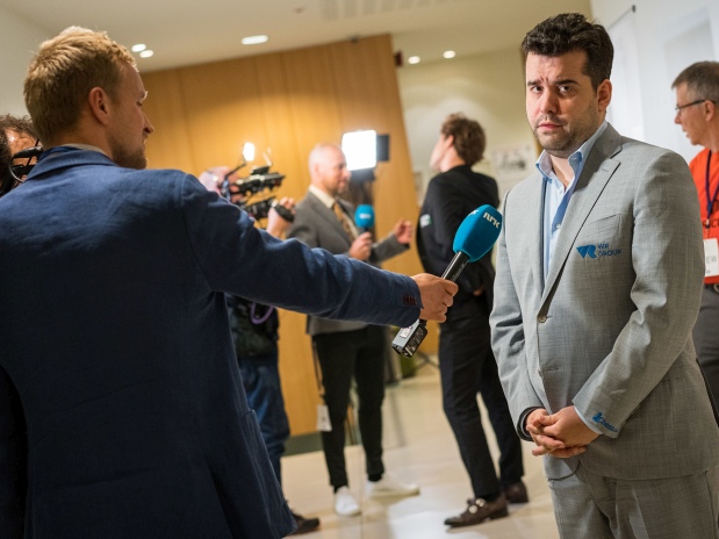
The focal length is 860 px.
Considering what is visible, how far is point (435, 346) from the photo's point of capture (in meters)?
9.09

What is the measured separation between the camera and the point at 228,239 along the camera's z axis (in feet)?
5.08

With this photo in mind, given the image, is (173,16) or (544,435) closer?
(544,435)

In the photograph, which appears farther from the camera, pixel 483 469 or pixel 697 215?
pixel 483 469

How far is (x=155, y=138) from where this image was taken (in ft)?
24.3

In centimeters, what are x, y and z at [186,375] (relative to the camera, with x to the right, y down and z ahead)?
(-31, 19, 155)

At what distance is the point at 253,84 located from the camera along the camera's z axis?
744 cm

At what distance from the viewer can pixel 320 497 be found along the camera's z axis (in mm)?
5012

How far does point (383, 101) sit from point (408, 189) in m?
0.79

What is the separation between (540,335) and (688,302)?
1.06 ft

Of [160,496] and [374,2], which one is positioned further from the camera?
[374,2]

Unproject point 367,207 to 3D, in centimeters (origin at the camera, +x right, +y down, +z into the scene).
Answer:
(5, -34, 476)

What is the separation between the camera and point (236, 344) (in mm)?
4032

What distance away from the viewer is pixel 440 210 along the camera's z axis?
4132mm

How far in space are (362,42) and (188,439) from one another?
6.36 meters

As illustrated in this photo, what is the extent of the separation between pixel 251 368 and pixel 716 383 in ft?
6.79

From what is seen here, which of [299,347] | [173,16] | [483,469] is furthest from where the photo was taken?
[299,347]

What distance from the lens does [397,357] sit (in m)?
8.62

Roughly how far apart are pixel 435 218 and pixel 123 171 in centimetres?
272

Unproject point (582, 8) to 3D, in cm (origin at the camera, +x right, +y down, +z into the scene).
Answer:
(193, -226, 740)

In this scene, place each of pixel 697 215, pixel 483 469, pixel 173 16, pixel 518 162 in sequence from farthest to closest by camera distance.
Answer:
pixel 518 162
pixel 173 16
pixel 483 469
pixel 697 215

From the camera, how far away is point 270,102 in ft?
24.4

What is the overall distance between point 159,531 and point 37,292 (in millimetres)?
473
